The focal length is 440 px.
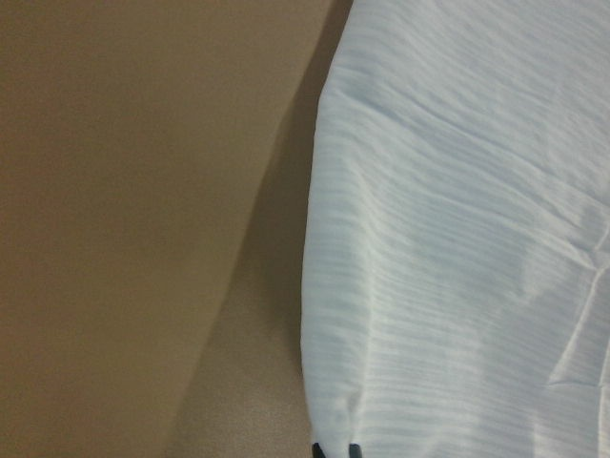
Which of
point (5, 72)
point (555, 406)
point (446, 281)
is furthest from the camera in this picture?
point (555, 406)

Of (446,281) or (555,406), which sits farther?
(555,406)

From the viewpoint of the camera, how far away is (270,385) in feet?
0.629

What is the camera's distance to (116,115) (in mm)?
166

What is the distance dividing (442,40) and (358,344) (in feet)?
0.434

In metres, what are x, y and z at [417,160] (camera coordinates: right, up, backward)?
(0.049, 0.031, -0.193)

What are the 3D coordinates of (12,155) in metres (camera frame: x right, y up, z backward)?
(-0.106, 0.028, -0.160)

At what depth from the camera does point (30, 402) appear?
6.73 inches

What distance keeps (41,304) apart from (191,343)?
0.058m

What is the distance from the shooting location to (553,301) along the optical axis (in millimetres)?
218

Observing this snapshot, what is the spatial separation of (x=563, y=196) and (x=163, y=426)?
209mm

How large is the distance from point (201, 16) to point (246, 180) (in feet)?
0.211

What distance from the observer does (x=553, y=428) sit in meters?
0.226

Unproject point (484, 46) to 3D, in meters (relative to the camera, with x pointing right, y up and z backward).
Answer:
(0.079, 0.082, -0.195)

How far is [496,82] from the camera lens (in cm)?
19.8

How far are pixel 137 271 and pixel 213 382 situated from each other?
0.056m

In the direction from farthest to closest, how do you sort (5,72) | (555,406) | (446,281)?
(555,406), (446,281), (5,72)

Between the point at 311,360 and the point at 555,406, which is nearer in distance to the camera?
the point at 311,360

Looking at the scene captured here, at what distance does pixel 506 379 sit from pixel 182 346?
0.155 metres

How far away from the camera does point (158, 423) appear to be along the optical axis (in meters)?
0.183

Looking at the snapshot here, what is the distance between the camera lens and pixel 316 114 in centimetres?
18.3

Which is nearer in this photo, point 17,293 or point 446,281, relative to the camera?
point 17,293

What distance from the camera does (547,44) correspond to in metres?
0.202
